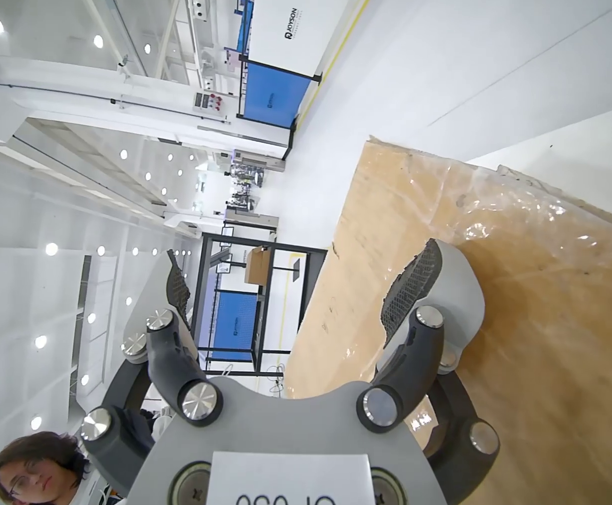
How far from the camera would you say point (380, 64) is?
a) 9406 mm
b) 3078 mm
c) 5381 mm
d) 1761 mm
d) 1761 mm
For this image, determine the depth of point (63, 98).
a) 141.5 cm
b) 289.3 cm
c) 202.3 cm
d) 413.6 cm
b) 289.3 cm
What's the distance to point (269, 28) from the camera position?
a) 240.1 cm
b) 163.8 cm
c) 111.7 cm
a) 240.1 cm
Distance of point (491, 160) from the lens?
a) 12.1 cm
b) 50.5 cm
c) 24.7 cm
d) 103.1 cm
c) 24.7 cm
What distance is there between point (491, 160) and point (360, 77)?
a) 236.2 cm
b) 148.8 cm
a) 236.2 cm
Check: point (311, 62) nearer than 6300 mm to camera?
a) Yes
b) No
a) Yes
